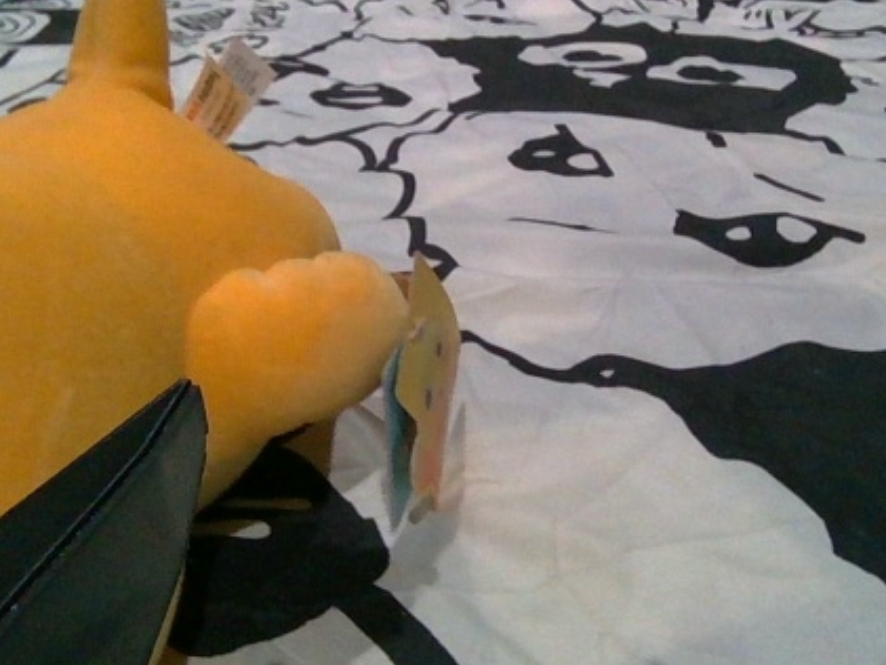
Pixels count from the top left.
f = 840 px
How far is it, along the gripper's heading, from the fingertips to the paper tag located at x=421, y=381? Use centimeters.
11.4 centimeters
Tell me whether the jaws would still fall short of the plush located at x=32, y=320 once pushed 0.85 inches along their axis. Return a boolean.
True
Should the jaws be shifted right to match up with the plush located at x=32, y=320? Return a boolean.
False
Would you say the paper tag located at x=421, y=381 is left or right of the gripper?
Left
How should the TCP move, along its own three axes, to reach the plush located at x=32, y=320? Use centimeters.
Left by 9.1 centimeters, down by 2.5 centimeters and forward by 5.1 centimeters
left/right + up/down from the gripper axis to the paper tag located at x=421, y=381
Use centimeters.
Left by 2.3 centimeters and down by 9.3 centimeters
